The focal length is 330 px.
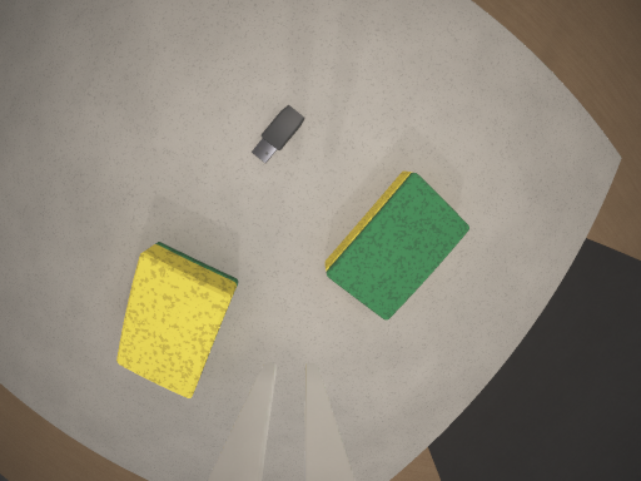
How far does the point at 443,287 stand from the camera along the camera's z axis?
9.44 inches

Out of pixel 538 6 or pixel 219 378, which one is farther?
pixel 538 6

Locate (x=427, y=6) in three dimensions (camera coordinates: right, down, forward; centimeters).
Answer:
(7.6, -16.6, 18.4)

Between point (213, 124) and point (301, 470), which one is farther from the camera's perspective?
point (301, 470)

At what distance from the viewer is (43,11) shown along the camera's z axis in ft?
0.526

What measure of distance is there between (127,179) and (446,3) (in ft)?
0.873

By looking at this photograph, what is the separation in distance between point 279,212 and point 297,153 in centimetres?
4.1

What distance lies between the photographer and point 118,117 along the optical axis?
19.4 centimetres

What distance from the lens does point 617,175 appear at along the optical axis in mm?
1183

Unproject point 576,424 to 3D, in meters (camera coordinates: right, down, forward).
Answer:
(0.439, 0.314, 0.378)

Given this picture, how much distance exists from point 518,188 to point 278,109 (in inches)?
7.43

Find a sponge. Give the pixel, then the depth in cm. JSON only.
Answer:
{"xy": [396, 246], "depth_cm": 20.2}

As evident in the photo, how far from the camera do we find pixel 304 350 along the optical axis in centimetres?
24.8

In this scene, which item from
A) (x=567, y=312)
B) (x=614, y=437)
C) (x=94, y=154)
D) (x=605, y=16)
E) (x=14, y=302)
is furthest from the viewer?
(x=605, y=16)

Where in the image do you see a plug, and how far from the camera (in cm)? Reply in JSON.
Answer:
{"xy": [278, 133], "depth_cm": 19.8}

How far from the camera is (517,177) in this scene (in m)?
0.219

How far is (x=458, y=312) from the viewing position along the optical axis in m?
0.247

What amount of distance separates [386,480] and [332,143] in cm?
36.1

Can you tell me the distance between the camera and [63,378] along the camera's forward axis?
25.2 cm
